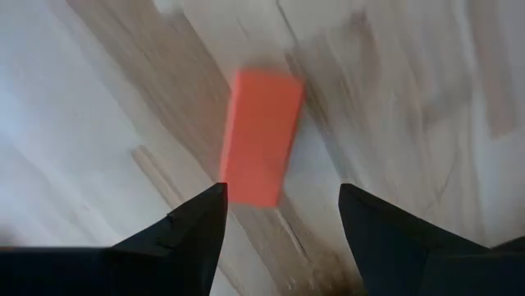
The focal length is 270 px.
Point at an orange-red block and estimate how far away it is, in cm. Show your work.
Pixel: (258, 135)
Endpoints: (225, 130), (292, 144)
Size in the image = √((292 − 225)² + (144 − 130)²) = 68 px
Physical size ≈ 3.2 cm
Distance = focal length × physical size ÷ size in the image = 270 × 3.2 ÷ 68 = 12.7 cm
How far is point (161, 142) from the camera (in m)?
0.150
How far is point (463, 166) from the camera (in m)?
0.165
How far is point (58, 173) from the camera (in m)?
0.154
